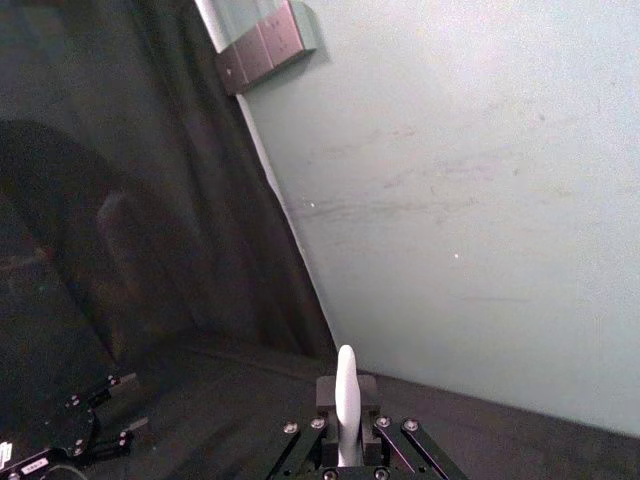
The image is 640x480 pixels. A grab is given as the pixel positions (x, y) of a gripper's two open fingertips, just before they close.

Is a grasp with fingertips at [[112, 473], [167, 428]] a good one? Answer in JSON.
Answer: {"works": true}

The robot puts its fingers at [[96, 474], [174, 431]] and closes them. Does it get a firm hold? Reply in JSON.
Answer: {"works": true}

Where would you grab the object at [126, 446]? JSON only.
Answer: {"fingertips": [[136, 441], [138, 463]]}

